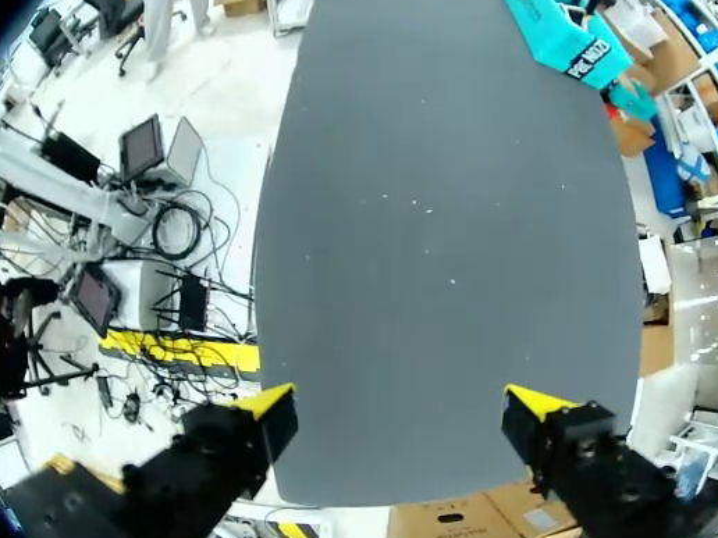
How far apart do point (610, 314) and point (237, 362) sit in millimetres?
1154

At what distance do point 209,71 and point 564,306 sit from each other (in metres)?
1.87

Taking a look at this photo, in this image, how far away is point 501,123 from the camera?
1.315 ft

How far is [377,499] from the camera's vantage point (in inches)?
12.60

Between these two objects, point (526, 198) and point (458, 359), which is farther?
point (526, 198)

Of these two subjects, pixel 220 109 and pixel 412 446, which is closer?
pixel 412 446

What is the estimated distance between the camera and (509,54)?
0.43 meters

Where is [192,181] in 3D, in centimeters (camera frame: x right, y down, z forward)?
(-71.2, -36.8, 105.2)

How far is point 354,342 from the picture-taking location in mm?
348

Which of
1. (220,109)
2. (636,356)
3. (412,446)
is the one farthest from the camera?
(220,109)

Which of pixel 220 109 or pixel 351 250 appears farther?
pixel 220 109

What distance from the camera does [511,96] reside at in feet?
1.35

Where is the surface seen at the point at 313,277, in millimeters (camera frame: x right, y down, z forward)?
(-56, 10, 356)

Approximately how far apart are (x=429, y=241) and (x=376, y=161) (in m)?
0.13

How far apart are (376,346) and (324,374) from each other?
7.3 cm

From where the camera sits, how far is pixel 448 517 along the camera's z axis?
31.68 inches

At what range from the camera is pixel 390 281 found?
0.36 m

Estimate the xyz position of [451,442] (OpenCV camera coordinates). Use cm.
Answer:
(12.1, 24.0, 33.6)

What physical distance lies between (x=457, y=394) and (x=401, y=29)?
2.100ft

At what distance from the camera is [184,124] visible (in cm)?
88.2

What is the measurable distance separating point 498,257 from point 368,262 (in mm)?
181

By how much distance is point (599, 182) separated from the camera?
1.321ft

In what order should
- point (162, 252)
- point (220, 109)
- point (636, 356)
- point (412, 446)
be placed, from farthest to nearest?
1. point (220, 109)
2. point (162, 252)
3. point (636, 356)
4. point (412, 446)
